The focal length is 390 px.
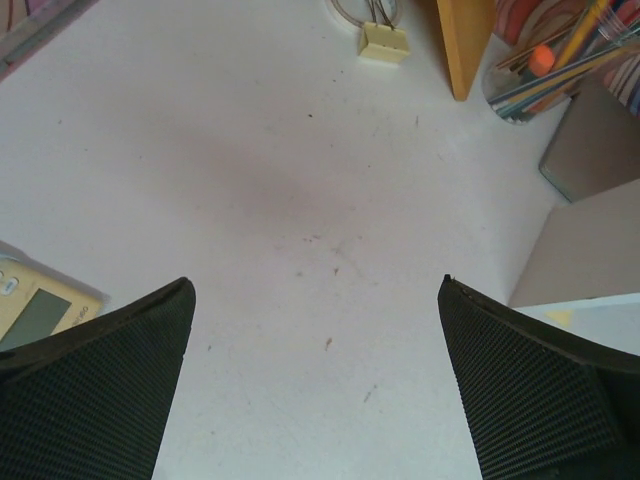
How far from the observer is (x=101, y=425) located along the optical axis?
86 millimetres

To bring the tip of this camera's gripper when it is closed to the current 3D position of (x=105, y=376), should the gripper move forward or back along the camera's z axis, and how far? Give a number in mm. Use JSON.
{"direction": "back", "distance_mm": 62}

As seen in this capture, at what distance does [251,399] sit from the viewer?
11.82 inches

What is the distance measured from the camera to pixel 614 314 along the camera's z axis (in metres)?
0.461

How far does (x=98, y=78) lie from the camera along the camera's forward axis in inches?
12.70

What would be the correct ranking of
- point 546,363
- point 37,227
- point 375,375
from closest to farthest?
point 546,363 → point 37,227 → point 375,375

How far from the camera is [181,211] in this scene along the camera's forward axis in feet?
1.045

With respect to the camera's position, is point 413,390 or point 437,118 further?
point 437,118

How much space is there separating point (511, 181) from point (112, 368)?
0.467 m

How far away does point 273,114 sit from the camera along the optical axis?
37.1 centimetres

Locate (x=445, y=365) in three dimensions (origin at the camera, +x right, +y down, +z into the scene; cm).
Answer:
(11.7, 11.8, 36.5)

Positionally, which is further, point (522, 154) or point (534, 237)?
point (522, 154)

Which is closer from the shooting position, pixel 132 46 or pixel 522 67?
pixel 132 46

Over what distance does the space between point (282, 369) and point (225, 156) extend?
0.187 m

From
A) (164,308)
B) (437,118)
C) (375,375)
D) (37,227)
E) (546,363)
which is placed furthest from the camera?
(437,118)

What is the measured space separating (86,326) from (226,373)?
0.712 ft

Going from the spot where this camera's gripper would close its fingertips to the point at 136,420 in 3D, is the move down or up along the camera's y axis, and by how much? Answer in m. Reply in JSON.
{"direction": "down", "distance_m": 0.030}

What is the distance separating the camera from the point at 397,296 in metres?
0.366

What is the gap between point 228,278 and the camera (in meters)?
0.318

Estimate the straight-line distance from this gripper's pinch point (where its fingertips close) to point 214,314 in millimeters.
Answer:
182

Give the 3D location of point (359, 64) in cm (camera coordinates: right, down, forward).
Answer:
(4.2, -18.9, 42.3)

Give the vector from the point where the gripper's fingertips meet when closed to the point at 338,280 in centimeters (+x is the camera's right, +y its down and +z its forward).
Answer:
(1.8, 1.8, 20.1)

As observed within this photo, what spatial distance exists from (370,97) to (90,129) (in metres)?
0.267

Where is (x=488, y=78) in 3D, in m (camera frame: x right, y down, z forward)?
(0.208, -0.199, 0.481)

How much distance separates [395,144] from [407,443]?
0.935ft

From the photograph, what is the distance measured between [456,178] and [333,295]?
0.651ft

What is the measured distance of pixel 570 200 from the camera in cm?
48.2
